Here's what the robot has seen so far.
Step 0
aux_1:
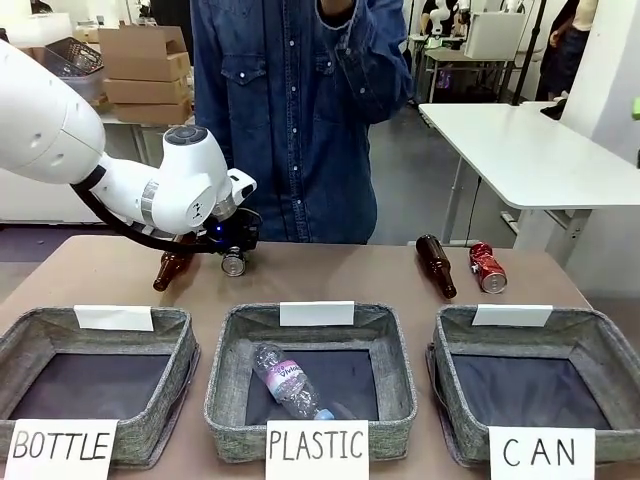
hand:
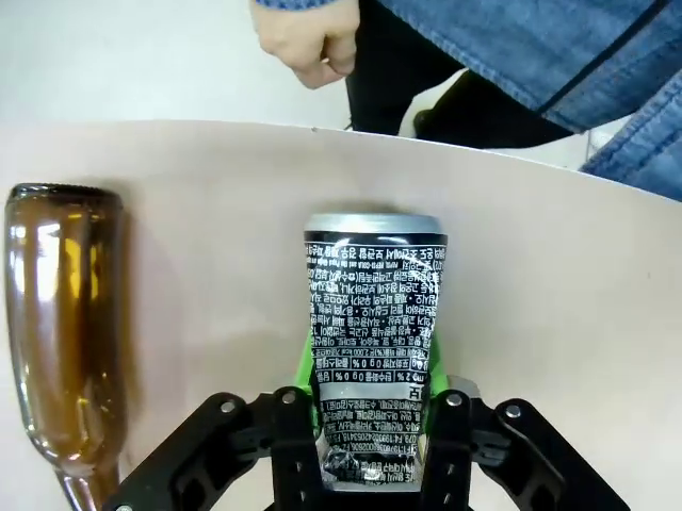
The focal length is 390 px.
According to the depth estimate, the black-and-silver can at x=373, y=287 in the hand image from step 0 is 11.7 cm from the camera.
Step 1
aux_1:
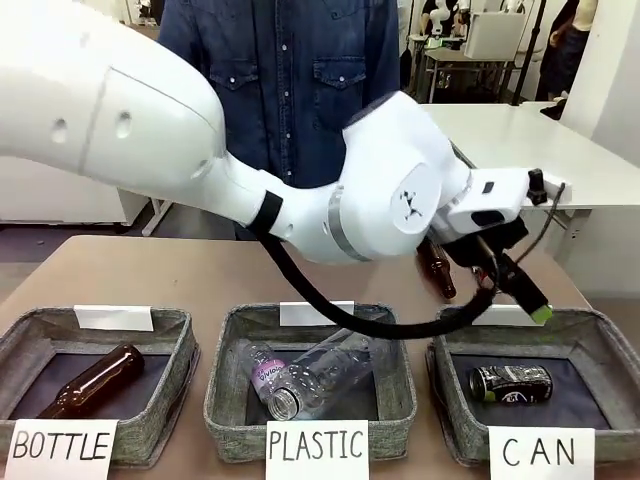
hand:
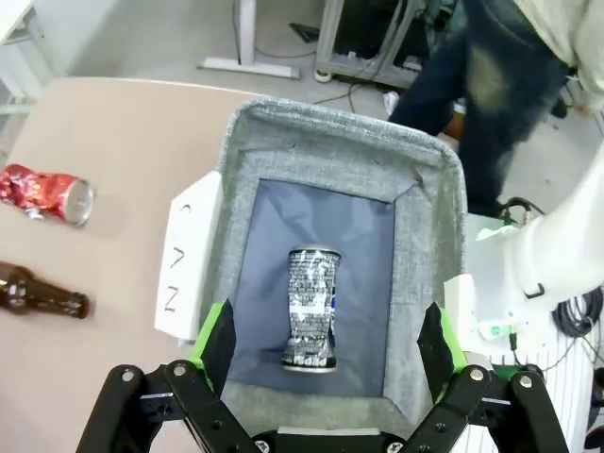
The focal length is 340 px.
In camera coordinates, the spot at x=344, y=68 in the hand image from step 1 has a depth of 141.0 cm.
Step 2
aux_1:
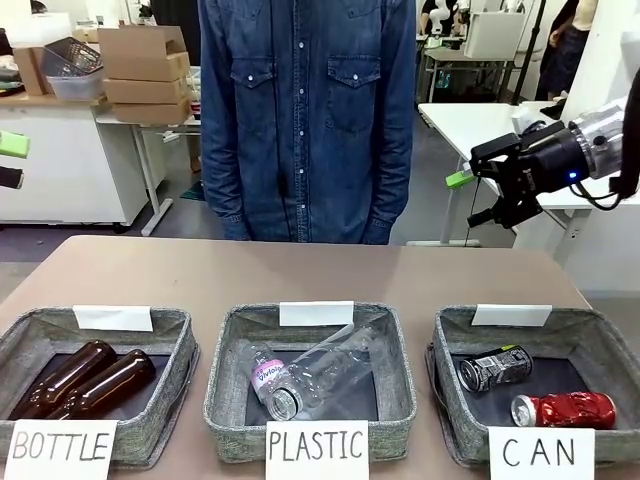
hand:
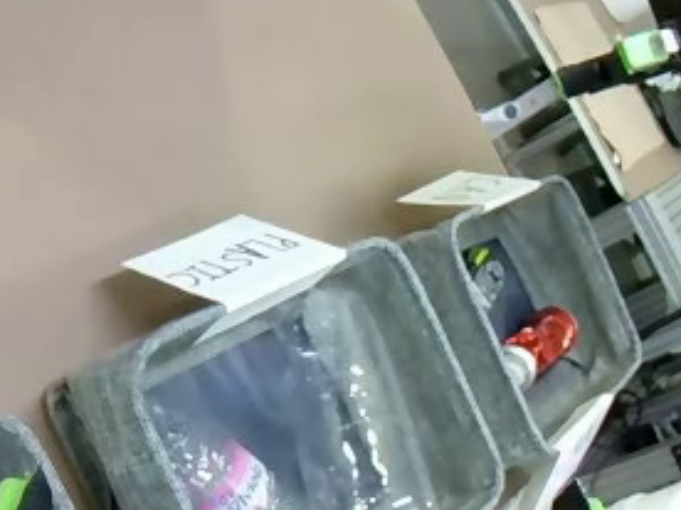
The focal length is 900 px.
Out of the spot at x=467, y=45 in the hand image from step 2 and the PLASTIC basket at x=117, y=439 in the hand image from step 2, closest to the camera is the PLASTIC basket at x=117, y=439 in the hand image from step 2.
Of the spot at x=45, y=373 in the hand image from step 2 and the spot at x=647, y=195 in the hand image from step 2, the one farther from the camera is the spot at x=647, y=195 in the hand image from step 2.
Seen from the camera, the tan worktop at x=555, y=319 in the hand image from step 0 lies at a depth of 17.1 cm.
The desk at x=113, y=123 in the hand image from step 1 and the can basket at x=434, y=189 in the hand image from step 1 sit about 39.5 cm from each other.
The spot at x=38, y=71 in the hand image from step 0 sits 90.0 cm from the camera.
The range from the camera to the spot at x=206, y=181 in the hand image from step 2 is 71.3 cm.
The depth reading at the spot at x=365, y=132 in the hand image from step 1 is 30.8 cm.
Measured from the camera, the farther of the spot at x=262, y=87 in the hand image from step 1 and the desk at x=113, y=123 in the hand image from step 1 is the spot at x=262, y=87 in the hand image from step 1.
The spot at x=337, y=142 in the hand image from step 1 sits 33.6 cm from the camera.
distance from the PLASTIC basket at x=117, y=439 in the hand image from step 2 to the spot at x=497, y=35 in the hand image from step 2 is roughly 327.6 cm
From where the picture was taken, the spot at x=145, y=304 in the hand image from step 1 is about 31.8 cm away.
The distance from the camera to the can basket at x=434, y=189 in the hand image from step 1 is 35.4 cm.
